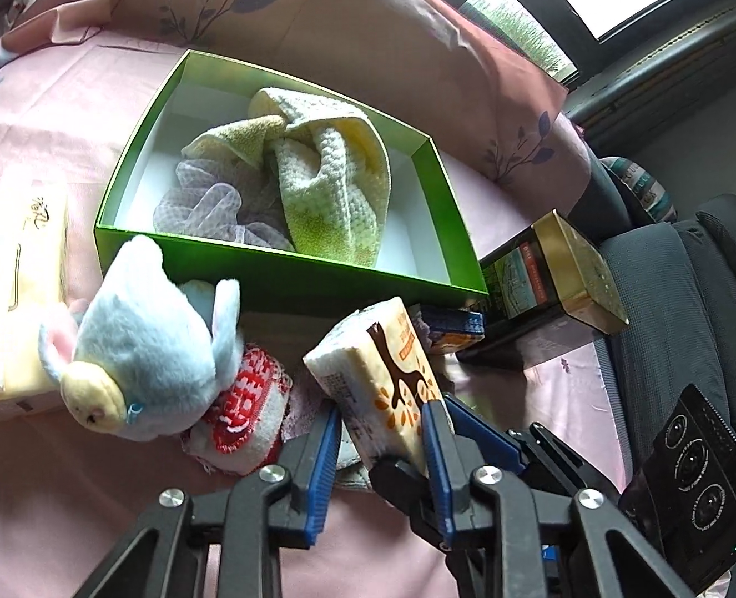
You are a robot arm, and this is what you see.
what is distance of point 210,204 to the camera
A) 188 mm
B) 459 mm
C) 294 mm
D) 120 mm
A
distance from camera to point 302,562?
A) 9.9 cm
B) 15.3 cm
B
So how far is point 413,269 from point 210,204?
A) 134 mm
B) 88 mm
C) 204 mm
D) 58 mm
C
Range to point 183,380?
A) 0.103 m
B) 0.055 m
A
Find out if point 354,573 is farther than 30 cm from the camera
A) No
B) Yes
A
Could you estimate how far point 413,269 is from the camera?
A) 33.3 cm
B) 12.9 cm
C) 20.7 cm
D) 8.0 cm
A
